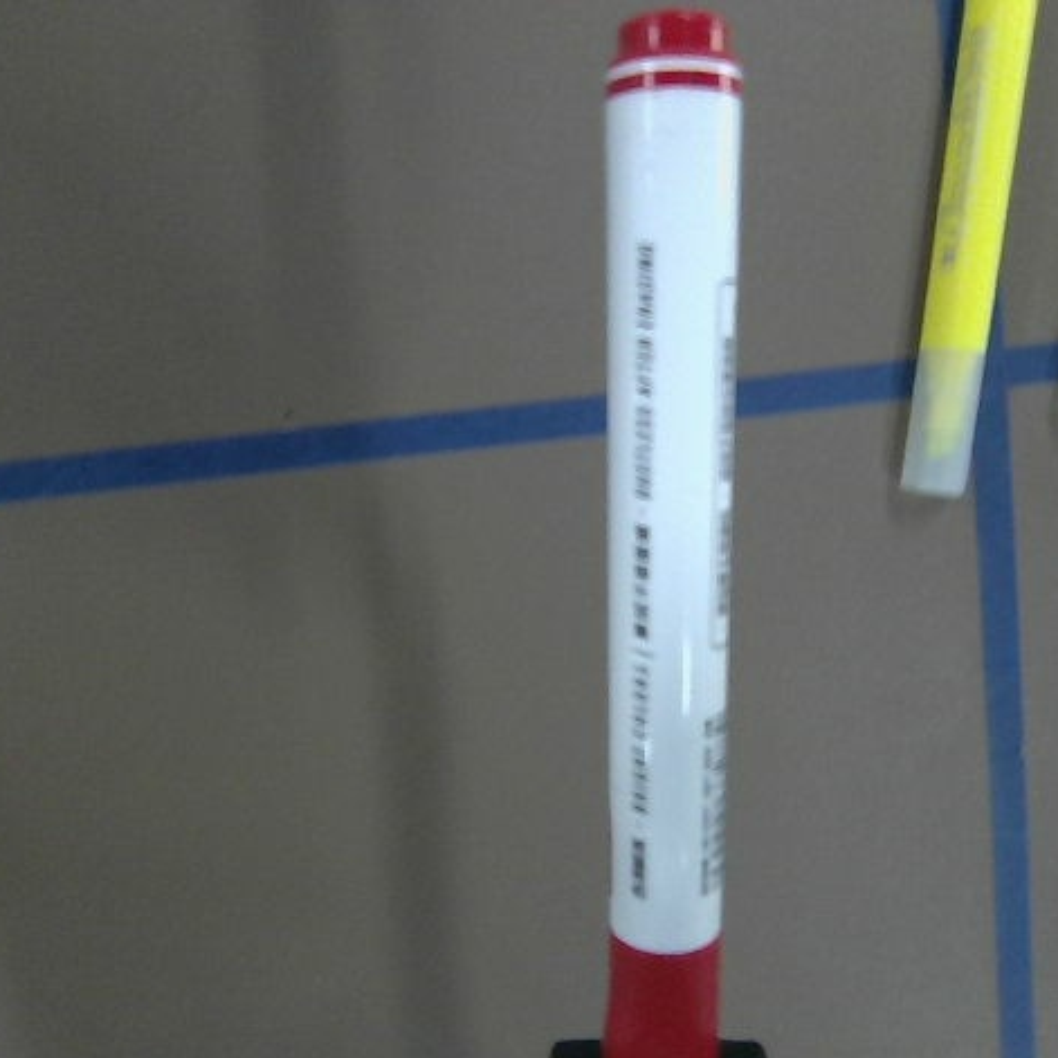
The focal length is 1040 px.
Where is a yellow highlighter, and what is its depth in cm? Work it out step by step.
Pixel: (989, 192)
Endpoints: (933, 240), (1000, 250)
Span in pixels = √((1000 - 933)² + (250 - 240)²) = 68 px
Real span ≈ 1.6 cm
Depth = focal length · real span / span in pixels = 1040 · 1.6 / 68 = 24.5 cm
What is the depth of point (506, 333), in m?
0.256
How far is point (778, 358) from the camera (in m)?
0.262
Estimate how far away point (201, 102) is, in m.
0.240
